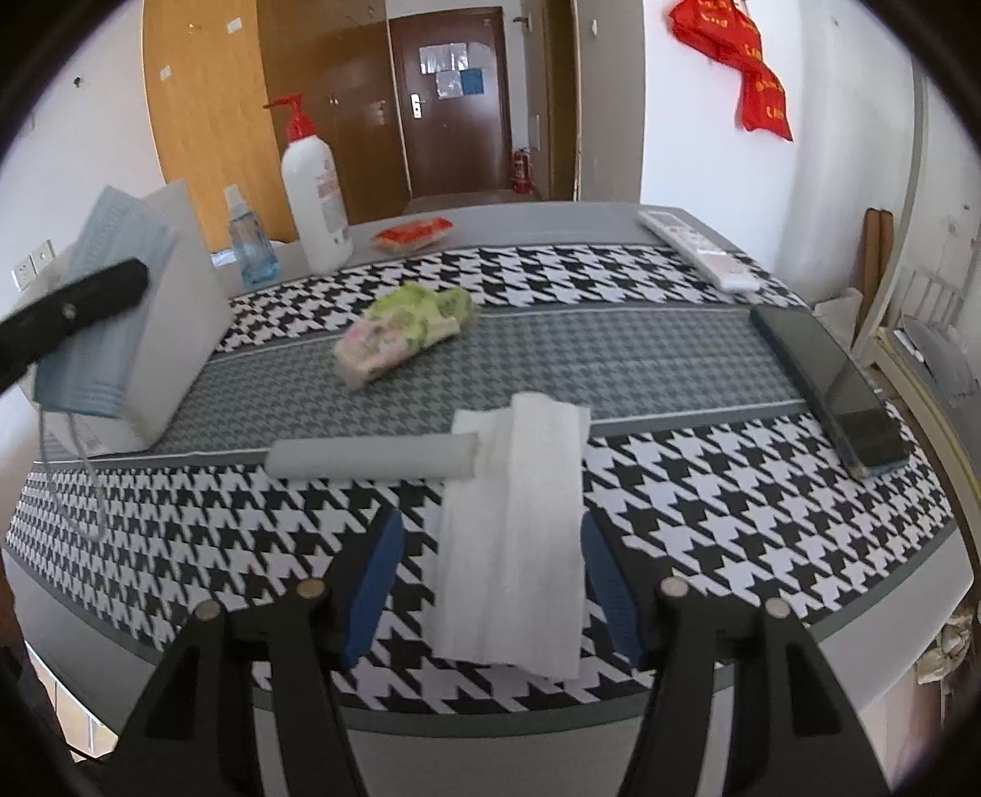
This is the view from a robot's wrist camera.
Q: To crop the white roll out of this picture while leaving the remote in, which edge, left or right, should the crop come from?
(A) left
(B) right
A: (A)
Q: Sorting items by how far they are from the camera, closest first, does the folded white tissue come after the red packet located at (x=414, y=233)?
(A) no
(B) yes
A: (A)
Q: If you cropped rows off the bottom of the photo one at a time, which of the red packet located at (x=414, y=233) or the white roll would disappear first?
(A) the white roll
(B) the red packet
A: (A)
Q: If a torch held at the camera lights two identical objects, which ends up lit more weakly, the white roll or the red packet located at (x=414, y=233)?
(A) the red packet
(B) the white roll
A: (A)
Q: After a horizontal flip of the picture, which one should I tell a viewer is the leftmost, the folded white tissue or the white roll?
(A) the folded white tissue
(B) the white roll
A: (A)
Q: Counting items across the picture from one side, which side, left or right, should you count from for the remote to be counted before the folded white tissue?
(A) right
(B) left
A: (A)
